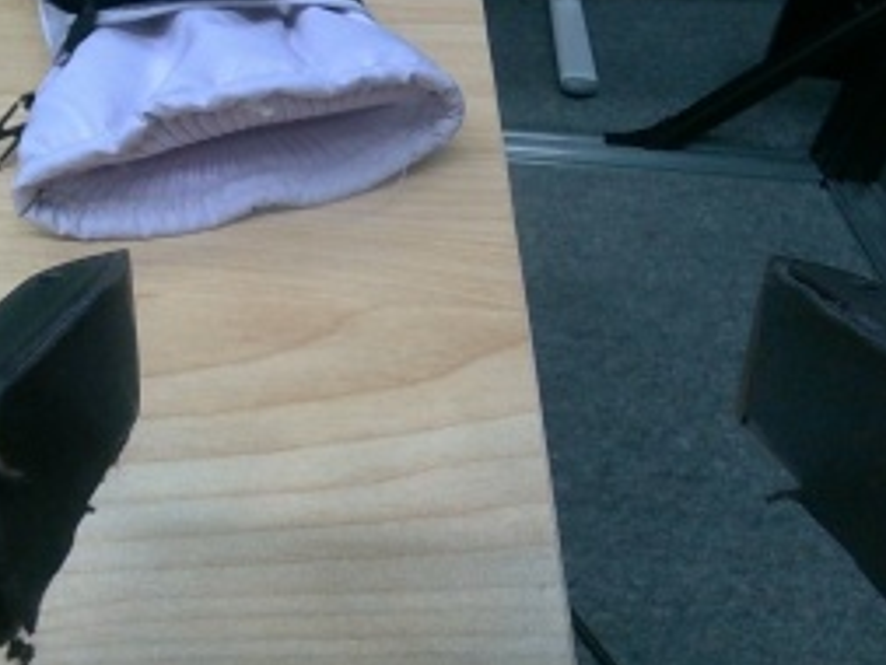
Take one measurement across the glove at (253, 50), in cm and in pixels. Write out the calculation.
Actual size ≈ 9.8 cm
Edges: (54, 50), (414, 50)
Size in pixels = 414 − 54 = 360 px
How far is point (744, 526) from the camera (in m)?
0.808
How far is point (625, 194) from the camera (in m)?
1.223
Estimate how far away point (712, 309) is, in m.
1.039
